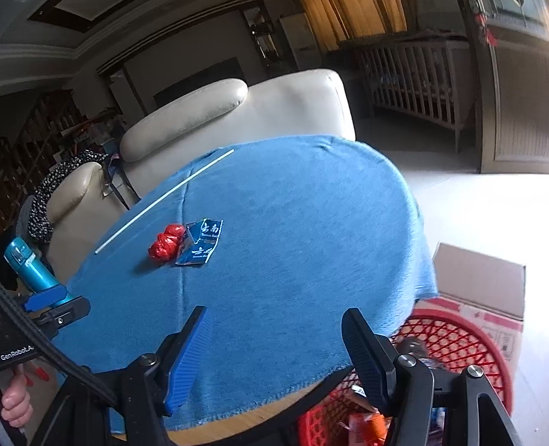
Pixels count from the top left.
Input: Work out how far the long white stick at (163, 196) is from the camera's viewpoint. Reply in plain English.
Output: Its depth is about 73.4 centimeters.
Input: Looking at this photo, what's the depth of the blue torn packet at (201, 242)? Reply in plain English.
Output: 41.5 centimeters or so.
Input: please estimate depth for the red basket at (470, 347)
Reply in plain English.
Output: The depth is 20.2 centimeters.
